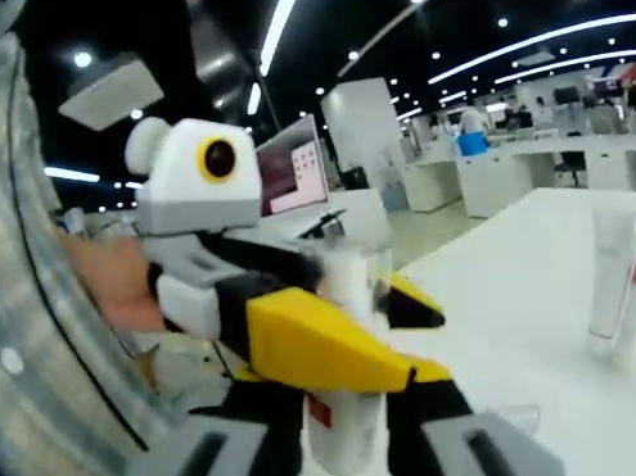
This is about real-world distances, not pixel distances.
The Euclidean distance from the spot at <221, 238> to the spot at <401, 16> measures 360.3 centimetres.
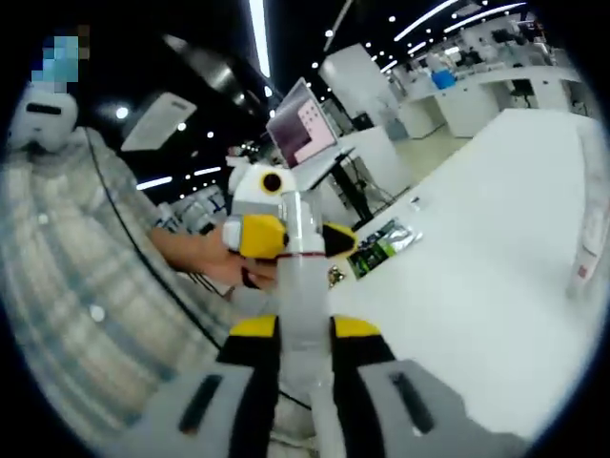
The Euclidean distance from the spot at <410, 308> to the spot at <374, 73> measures 488.6 centimetres.
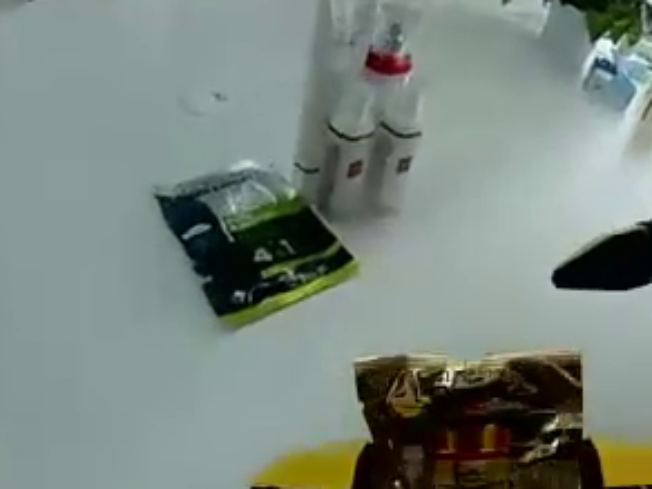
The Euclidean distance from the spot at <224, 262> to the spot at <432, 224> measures 18.7 centimetres.
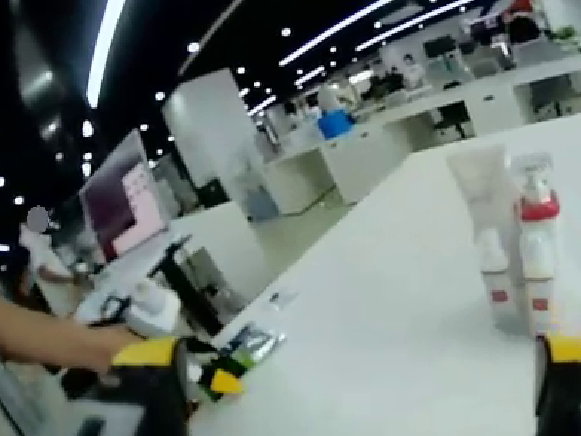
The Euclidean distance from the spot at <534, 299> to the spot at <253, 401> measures 34.7 centimetres.
